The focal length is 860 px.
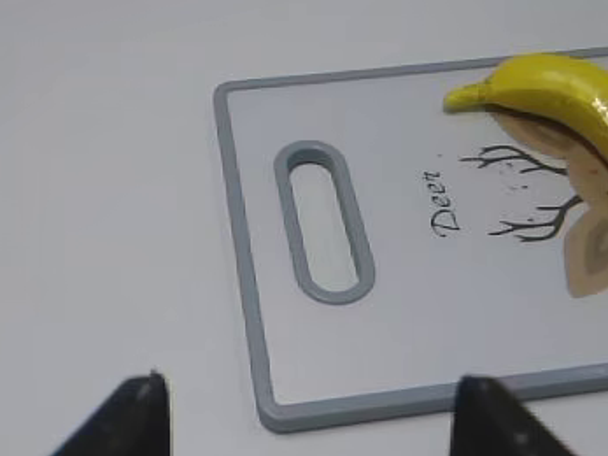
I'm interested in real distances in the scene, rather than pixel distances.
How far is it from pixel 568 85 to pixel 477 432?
1.345ft

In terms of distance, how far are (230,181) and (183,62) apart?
4.48 inches

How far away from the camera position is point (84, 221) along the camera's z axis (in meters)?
0.458

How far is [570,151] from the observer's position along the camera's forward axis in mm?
488

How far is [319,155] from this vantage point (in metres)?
0.487

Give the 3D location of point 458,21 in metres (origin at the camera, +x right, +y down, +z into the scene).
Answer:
(0.103, -0.138, 0.575)

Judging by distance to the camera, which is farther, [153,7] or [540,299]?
[153,7]

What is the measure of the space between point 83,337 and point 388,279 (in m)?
0.151

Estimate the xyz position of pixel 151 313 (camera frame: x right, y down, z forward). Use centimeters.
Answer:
(-7.5, 4.2, 42.0)

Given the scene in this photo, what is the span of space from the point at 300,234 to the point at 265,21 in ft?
0.627

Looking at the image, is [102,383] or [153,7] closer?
[102,383]

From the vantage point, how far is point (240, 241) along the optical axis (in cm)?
44.5

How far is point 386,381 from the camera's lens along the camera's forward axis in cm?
39.2

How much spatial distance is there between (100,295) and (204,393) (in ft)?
0.254

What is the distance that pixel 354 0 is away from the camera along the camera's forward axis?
589 mm

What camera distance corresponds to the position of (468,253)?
1.444ft

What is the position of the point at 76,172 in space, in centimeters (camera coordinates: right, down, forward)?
(-12.8, -3.1, 48.2)

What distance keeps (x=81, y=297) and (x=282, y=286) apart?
10.0cm

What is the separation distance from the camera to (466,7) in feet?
1.920

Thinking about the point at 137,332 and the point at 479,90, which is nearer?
the point at 137,332

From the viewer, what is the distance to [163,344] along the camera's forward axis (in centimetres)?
40.9

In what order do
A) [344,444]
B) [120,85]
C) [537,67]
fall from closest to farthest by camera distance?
[344,444] < [537,67] < [120,85]

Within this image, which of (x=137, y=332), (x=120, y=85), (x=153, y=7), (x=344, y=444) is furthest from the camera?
(x=153, y=7)
